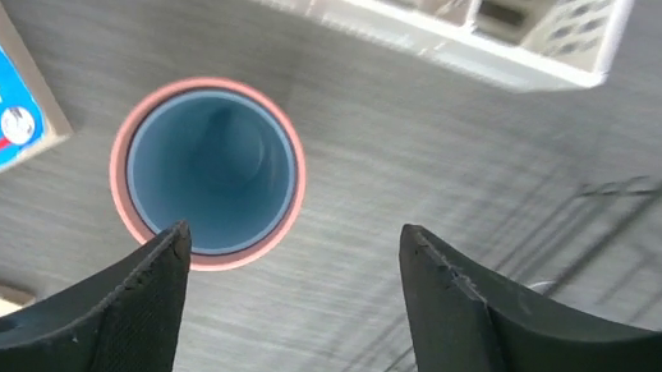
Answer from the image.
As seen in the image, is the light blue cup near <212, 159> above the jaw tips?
yes
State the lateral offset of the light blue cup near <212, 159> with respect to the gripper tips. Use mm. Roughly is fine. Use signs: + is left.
64
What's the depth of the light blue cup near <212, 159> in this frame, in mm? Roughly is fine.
346
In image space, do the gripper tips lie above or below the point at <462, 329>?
above
